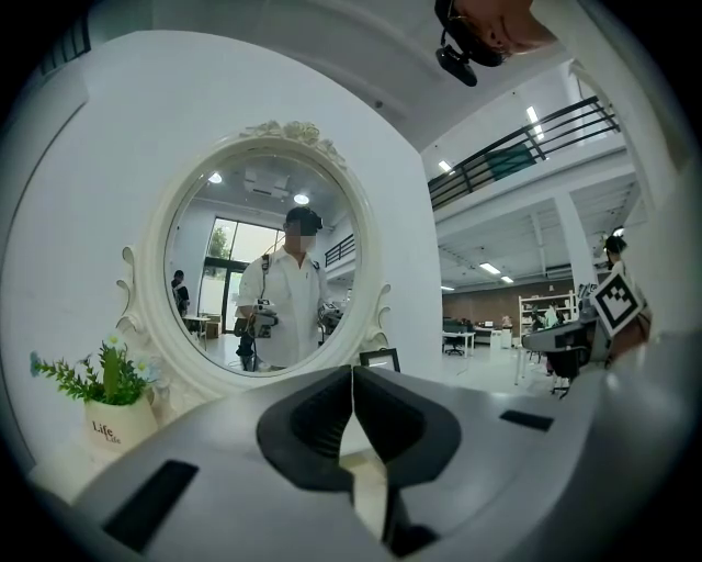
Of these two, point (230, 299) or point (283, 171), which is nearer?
point (230, 299)

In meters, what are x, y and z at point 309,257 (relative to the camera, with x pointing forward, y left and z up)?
(0.407, 0.101, 0.063)

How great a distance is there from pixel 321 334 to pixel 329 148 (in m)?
0.516

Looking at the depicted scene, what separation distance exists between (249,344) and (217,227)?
264mm

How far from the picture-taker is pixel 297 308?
371mm

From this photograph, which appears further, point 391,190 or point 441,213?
point 441,213

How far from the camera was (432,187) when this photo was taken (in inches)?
117.05

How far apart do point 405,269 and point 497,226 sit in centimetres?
283.1

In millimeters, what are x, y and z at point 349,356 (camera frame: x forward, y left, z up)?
(359, 2, -168)

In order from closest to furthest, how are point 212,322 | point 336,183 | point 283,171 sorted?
point 212,322, point 283,171, point 336,183

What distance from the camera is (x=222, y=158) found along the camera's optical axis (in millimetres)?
284

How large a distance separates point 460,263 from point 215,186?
15.511 feet

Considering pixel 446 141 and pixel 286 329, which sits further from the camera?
pixel 446 141

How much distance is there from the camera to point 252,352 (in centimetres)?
30.3

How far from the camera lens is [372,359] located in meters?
0.376

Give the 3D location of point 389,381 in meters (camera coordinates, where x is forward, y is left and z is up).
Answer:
(0.078, -0.021, -0.052)

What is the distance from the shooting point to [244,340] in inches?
11.82

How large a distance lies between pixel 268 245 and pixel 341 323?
256mm

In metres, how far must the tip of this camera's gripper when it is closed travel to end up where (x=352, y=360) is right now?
0.291

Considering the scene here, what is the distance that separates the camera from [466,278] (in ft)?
15.035

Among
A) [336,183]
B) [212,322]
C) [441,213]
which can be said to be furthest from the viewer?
[441,213]

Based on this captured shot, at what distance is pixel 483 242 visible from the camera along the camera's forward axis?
2.799 metres

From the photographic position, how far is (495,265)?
3.712 metres

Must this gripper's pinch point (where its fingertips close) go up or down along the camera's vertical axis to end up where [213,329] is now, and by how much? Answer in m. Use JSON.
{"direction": "down", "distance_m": 0.042}

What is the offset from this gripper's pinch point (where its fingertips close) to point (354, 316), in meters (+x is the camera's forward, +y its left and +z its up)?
(0.279, -0.003, -0.028)

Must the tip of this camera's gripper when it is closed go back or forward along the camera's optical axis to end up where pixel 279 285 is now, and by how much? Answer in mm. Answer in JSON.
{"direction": "forward", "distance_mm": 250}

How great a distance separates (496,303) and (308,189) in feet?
20.036
